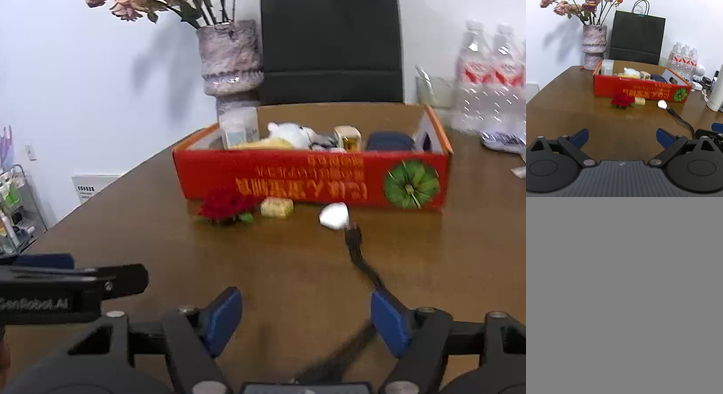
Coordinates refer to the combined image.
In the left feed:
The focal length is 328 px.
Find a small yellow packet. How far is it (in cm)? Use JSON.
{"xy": [276, 207], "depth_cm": 35.9}
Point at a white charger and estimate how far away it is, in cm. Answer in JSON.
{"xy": [334, 216], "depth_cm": 33.0}
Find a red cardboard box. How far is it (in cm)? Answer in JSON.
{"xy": [310, 177], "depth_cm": 35.1}
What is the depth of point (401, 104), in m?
0.50
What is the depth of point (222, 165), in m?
0.37
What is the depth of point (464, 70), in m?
0.51
